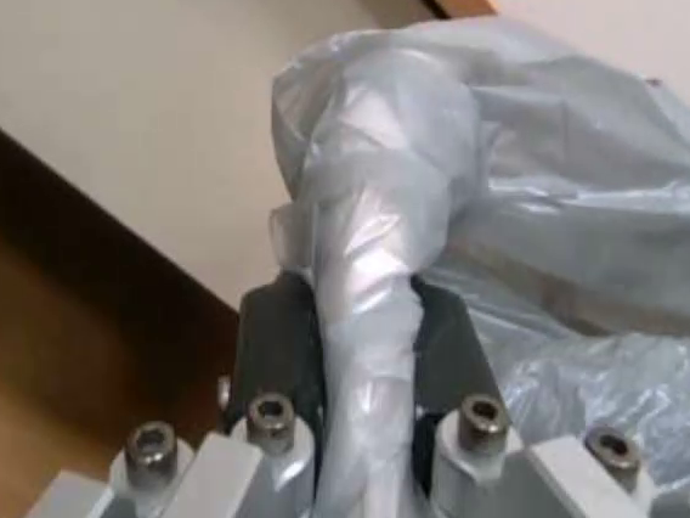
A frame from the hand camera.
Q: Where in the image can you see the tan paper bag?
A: No tan paper bag visible
Q: Which has the larger depth value, the garbage bag seen at x=367, y=324 or the surface at x=544, y=96?
A: surface at x=544, y=96
Q: Depth of the surface at x=311, y=15 from the viewer in cm?
A: 23.8
Q: What depth would a depth sensor at the camera report for the surface at x=243, y=221 in cm?
A: 27.7
